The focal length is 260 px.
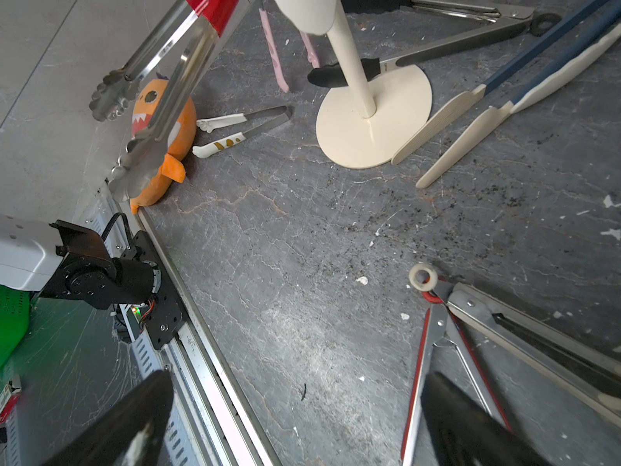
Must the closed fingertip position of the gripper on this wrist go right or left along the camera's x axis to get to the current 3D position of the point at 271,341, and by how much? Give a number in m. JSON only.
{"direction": "left", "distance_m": 0.045}

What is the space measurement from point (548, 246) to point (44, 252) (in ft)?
1.585

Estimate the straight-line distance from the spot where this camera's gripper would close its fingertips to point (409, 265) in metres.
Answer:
0.203

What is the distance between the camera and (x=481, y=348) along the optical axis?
0.754ft

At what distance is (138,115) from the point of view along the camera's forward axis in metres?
0.397

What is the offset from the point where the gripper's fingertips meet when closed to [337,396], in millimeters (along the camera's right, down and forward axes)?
(30, 105, 173)

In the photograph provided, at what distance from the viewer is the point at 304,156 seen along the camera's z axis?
0.355 meters

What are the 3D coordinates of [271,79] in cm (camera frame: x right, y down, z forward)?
(-6.4, -23.1, 41.8)

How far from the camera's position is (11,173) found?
46.8cm

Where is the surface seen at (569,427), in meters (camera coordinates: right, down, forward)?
(0.189, 0.132, 0.199)

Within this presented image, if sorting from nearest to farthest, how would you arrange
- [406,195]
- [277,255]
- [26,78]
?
1. [406,195]
2. [277,255]
3. [26,78]

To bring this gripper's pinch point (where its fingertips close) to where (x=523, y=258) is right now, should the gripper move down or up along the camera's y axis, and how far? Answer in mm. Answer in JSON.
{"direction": "up", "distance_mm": 30}

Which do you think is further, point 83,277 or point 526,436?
point 83,277

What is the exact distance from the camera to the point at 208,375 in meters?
0.339

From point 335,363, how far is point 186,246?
28.5 centimetres

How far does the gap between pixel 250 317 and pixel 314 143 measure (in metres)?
0.230

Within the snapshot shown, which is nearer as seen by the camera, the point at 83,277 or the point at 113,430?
the point at 113,430

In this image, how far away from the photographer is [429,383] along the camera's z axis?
0.306ft

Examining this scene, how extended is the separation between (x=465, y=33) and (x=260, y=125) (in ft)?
0.874

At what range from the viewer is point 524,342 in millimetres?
196

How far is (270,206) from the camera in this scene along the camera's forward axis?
359 mm

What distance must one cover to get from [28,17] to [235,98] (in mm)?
322

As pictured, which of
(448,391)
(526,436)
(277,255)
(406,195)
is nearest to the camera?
(448,391)

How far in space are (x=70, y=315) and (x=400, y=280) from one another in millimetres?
623

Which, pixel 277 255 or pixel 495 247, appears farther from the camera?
pixel 277 255

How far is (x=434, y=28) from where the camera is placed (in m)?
0.318

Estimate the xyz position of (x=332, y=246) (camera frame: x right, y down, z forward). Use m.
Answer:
(0.025, 0.015, 0.308)
